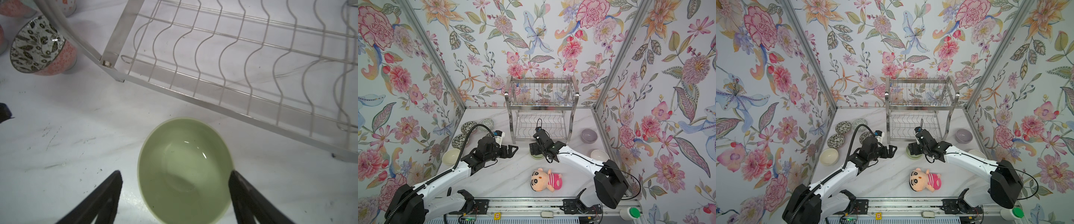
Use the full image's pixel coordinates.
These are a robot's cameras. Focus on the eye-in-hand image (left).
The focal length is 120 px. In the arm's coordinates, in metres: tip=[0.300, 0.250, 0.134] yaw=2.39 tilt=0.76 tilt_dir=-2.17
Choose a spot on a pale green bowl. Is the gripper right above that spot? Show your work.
Pale green bowl: pixel (184, 166)
Going straight down, the gripper lands at: (183, 159)
Offset right in the picture ~ 0.002 m
Offset up in the picture ~ -0.011 m
Picture right, in the arm's axes = (cos(yaw), sin(yaw)) = (cos(2.39), sin(2.39)) = (-0.731, 0.683)
Picture up, in the arm's axes = (-sin(yaw), cos(yaw)) = (-0.683, -0.731)
Move = offset right * picture right + offset up * picture up = 0.002 * (-0.731, 0.683) + (-0.011) * (-0.683, -0.731) = (0.006, 0.009) m
Target = tip + move = (0.300, 0.250) + (0.006, 0.009) = (0.306, 0.259) m
Distance to move = sqrt(0.006**2 + 0.009**2) = 0.011 m
Lined up (within 0.02 m)? 0.011 < 0.02, so yes
